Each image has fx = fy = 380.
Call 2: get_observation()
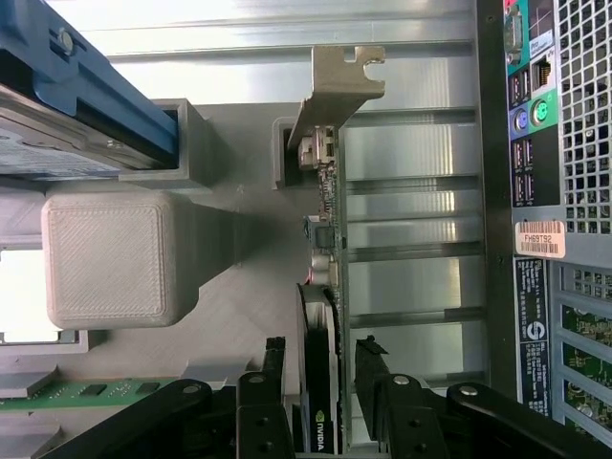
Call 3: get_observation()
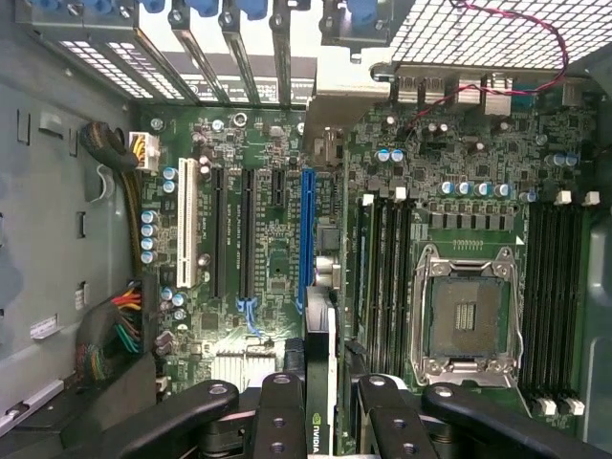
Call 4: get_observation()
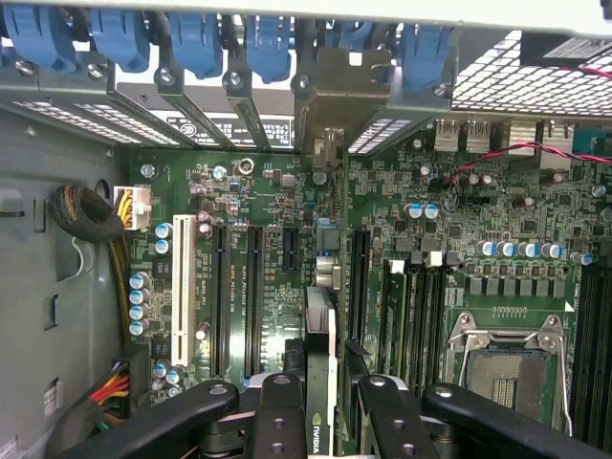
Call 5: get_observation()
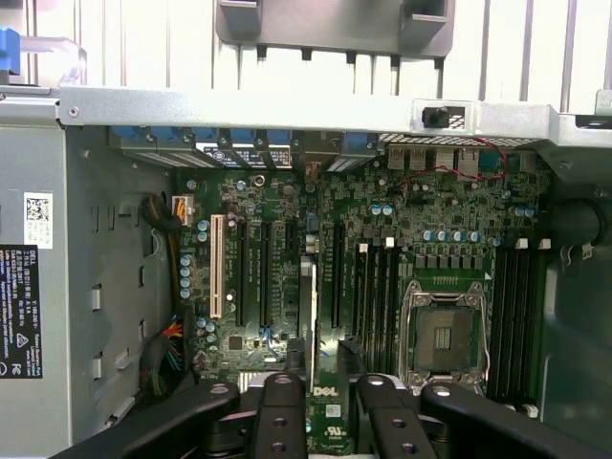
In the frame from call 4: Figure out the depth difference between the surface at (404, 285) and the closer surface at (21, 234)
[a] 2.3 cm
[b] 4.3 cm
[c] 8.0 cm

c

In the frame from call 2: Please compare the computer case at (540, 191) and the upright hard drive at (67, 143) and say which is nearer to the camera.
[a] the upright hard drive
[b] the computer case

a

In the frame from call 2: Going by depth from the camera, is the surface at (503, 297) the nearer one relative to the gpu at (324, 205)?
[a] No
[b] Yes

a

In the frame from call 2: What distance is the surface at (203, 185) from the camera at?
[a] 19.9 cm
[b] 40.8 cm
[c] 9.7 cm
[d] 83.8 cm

a

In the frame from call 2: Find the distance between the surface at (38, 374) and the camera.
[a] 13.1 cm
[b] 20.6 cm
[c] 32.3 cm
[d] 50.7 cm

b

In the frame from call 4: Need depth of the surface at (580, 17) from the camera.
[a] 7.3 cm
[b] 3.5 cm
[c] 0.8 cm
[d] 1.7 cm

a

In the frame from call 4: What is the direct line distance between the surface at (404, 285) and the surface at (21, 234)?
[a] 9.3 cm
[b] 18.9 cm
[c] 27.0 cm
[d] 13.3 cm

b

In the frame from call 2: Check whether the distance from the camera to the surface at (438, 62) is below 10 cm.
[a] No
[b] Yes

a

